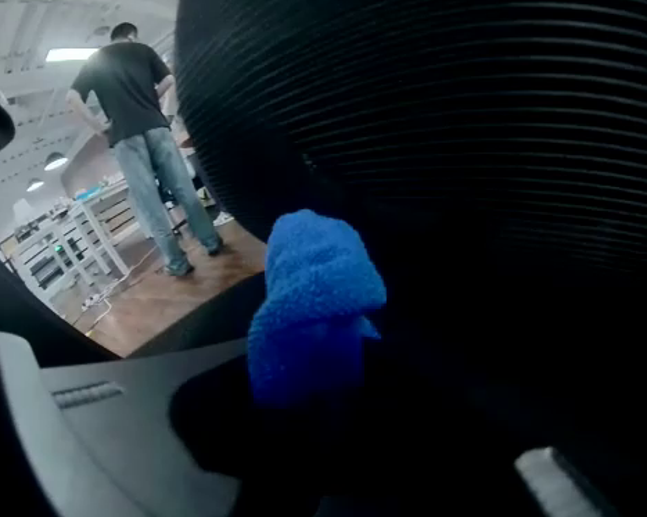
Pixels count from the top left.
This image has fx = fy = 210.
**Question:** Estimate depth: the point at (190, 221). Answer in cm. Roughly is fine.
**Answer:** 124 cm.

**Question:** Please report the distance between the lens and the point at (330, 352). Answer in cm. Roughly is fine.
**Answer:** 7 cm.

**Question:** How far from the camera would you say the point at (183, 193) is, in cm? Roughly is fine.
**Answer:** 113 cm.

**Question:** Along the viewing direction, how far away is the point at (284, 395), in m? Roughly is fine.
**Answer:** 0.07 m.

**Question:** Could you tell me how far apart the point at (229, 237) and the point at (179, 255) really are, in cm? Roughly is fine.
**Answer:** 43 cm.

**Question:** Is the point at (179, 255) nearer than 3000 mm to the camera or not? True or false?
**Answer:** True.

